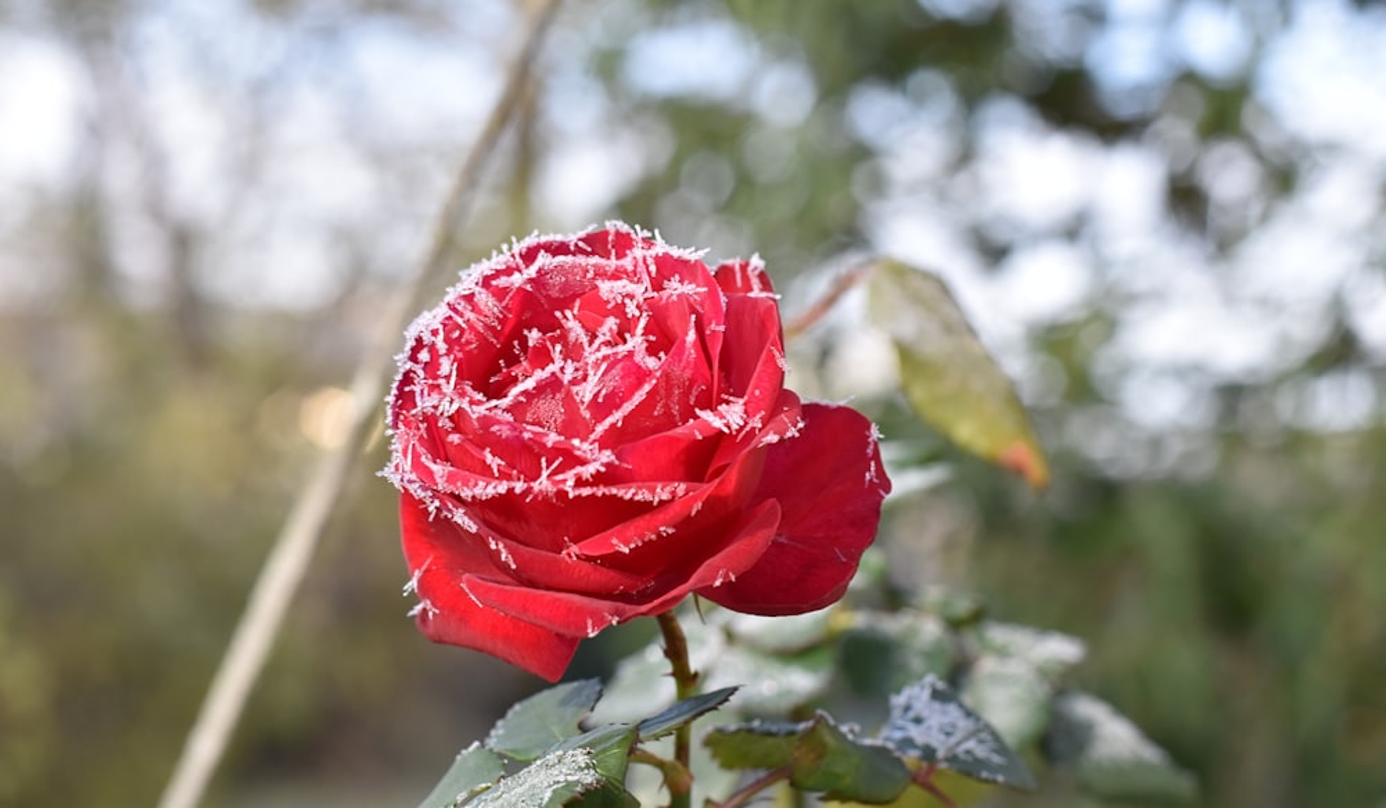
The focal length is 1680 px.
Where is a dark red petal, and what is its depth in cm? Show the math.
Pixel: (641, 606)
Endpoints: (485, 606), (774, 537)
Apparent span = √((774 − 485)² + (606 − 537)²) = 297 px
Actual span ≈ 4.4 cm
Distance = focal length × actual span / apparent span = 1680 × 4.4 / 297 = 24.9 cm
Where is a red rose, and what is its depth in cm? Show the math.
Pixel: (616, 452)
Endpoints: (395, 435), (882, 469)
Apparent span = √((882 − 395)² + (469 − 435)²) = 488 px
Actual span ≈ 7.6 cm
Distance = focal length × actual span / apparent span = 1680 × 7.6 / 488 = 26.2 cm
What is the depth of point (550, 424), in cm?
26.2
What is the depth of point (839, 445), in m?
0.273
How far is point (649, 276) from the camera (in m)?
0.276
